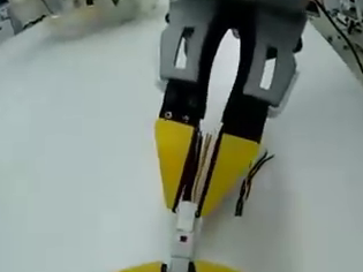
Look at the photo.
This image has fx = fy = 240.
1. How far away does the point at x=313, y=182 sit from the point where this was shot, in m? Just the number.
0.185
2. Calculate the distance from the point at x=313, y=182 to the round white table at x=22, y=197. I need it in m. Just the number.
0.269
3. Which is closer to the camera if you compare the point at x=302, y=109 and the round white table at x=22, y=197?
round white table at x=22, y=197
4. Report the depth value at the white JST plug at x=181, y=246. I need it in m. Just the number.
0.124
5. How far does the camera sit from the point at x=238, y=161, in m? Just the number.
0.126
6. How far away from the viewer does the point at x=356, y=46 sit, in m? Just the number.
2.604
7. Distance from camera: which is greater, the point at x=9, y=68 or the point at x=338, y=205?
point at x=9, y=68
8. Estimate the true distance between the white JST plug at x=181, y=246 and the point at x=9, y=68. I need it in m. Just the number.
0.628
